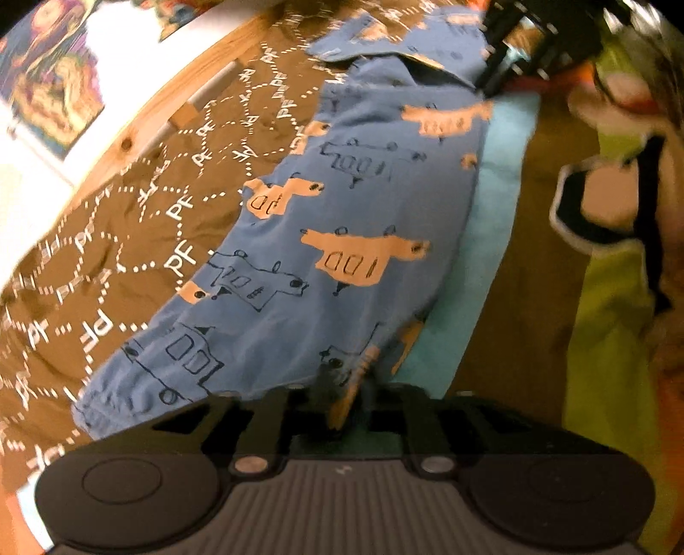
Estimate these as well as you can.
The wooden bed rail at column 141, row 128 closer than the spot at column 587, row 389?
(A) Yes
(B) No
Answer: B
The spot at column 578, row 295 — depth?
(A) 6.8cm
(B) 12.9cm
Answer: B
Check if the blue pants at column 342, row 231 is closer to camera than the spot at column 534, row 328.
(A) No
(B) Yes
Answer: A
